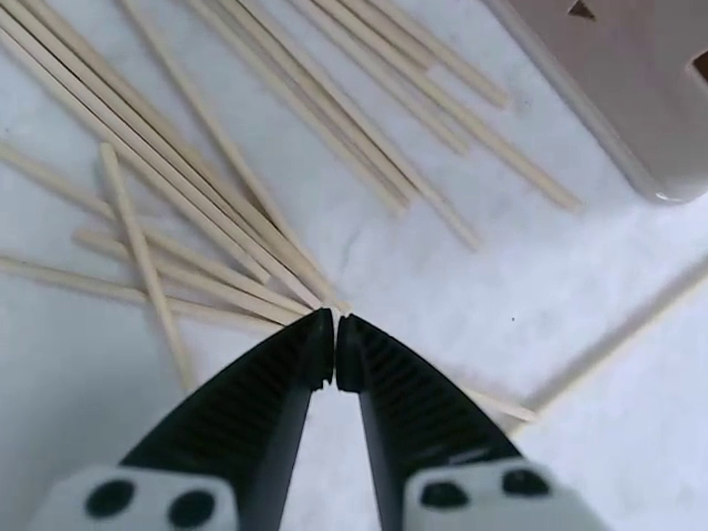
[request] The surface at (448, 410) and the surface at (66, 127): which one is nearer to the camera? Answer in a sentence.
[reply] Of the surface at (66, 127) and the surface at (448, 410), the one nearer the lens is the surface at (448, 410).
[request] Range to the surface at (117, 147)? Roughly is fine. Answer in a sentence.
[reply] Looking through the camera, the surface at (117, 147) is about 8 inches away.
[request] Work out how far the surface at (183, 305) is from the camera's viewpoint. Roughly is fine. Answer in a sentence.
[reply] The depth of the surface at (183, 305) is 8 inches.
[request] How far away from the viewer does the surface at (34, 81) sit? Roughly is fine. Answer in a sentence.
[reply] Seen from the camera, the surface at (34, 81) lies at a depth of 8 inches.
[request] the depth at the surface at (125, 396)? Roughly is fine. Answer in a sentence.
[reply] Looking through the camera, the surface at (125, 396) is about 8 inches away.
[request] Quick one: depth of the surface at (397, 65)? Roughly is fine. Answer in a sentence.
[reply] In this image, the depth of the surface at (397, 65) is roughly 8 inches.
